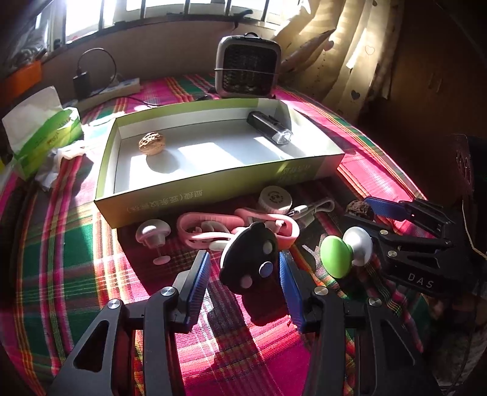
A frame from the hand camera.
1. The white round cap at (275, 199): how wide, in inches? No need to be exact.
Looks like 1 inch.
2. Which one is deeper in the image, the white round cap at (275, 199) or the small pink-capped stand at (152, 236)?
I'd go with the white round cap.
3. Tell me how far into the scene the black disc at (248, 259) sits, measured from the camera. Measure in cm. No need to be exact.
That's 11 centimeters.
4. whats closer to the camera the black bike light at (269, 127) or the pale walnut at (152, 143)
The pale walnut is closer.
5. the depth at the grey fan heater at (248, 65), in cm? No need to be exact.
Close to 26 centimeters.
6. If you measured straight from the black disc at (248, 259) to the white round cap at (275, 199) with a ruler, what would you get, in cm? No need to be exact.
Around 6 centimeters.
